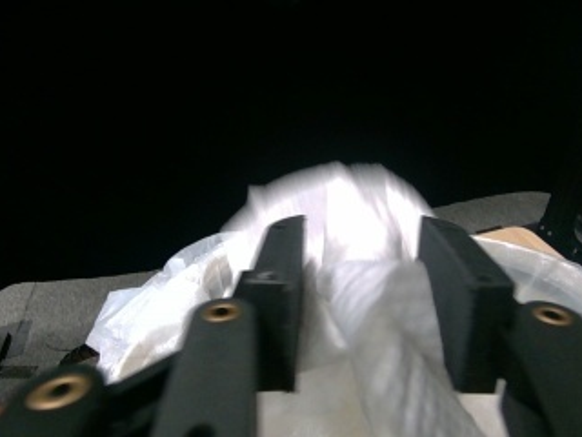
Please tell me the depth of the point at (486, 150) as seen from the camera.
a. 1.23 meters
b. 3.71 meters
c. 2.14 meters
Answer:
a
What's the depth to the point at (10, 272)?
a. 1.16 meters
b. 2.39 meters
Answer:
a
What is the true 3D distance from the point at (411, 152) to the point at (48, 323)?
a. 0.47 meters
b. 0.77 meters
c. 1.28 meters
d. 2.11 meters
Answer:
c
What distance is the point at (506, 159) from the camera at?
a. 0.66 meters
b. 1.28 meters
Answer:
b
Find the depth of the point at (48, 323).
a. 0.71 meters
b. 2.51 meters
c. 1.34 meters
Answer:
c
